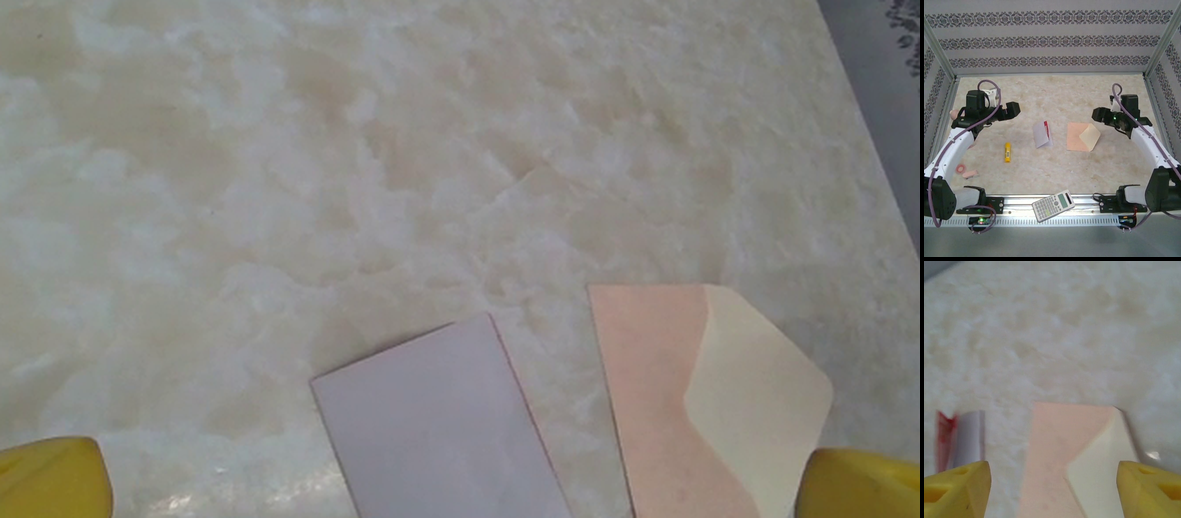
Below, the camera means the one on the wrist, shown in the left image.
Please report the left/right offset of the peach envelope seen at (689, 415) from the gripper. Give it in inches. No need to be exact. Right 6 in.
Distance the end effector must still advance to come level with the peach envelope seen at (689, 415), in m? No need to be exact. 0.27 m.
